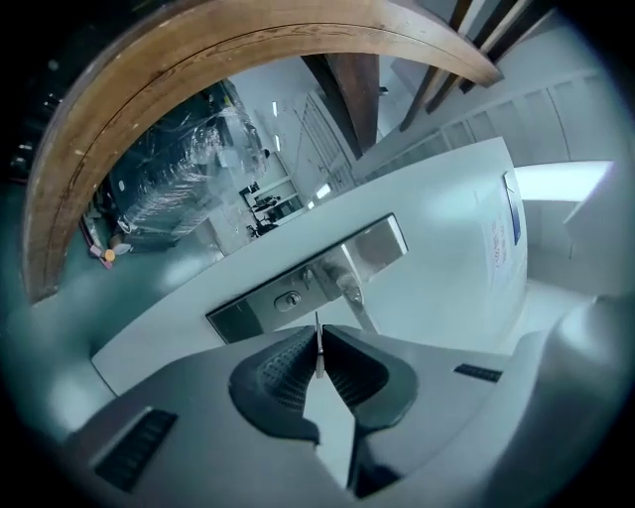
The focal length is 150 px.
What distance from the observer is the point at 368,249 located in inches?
8.71

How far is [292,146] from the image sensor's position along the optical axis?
3546 mm

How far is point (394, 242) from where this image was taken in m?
0.23

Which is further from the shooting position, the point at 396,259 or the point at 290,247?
the point at 396,259

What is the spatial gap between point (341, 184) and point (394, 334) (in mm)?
3164

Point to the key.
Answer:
(317, 342)

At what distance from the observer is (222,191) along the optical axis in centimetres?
82.4

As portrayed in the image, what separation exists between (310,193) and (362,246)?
180.87 inches

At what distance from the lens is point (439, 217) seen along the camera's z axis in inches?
9.93

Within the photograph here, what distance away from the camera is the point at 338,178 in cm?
288.5

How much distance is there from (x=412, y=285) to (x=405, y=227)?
109 millimetres

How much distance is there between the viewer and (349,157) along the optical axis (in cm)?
209.9

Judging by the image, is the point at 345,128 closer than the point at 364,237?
No

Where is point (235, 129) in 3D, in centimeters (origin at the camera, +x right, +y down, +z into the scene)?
(-35.8, -54.2, 48.7)

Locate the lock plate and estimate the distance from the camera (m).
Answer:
[253,313], 0.201 m

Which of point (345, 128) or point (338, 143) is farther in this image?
point (338, 143)

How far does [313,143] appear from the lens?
2813 mm

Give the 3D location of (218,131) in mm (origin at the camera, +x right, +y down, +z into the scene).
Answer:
(-425, -526, 460)

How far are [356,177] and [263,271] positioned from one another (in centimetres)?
258.0

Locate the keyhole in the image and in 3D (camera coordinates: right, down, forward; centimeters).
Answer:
(289, 298), at (-4.2, 6.3, 20.8)
